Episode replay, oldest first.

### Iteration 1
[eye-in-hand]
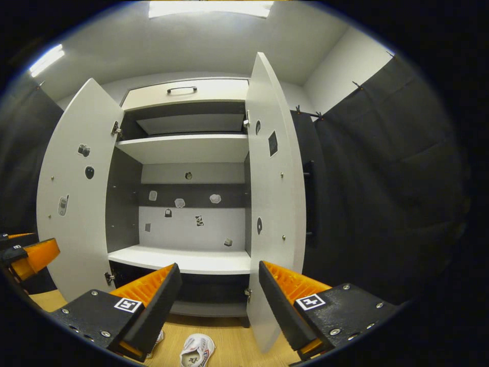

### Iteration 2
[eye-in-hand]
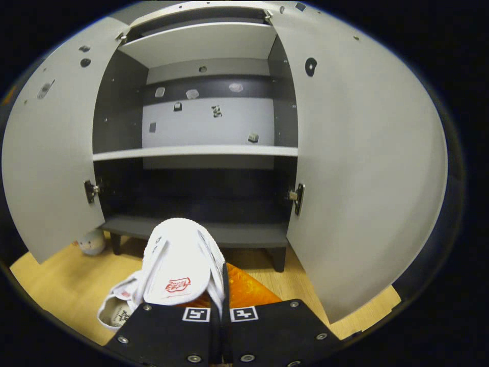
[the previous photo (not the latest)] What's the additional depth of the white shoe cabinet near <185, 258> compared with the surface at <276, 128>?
22.8 centimeters.
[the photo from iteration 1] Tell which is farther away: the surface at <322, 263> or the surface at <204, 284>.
The surface at <322, 263>.
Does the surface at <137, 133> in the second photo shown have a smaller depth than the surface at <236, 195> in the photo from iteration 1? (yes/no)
Yes.
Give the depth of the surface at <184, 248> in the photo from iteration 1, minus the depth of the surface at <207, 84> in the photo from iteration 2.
13.9 centimeters.
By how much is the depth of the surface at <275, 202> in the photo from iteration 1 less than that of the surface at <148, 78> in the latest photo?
16.9 centimeters.
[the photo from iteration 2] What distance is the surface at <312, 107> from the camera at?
21.7 centimeters.
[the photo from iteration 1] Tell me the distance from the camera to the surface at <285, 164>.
22.0 centimeters.
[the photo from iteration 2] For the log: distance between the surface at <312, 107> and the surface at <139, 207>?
52.3 centimeters.
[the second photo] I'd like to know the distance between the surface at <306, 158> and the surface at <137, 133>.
54.7 centimeters.
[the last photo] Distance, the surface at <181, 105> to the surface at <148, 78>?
23.0 centimeters.
